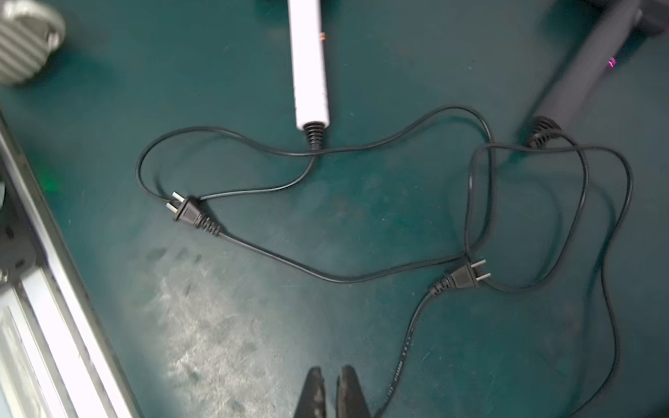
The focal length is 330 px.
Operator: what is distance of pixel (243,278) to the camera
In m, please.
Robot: 0.30
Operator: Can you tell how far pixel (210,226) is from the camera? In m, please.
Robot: 0.31
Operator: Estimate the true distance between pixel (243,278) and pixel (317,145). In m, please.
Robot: 0.14
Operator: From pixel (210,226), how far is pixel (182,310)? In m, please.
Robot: 0.08
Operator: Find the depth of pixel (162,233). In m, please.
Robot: 0.32
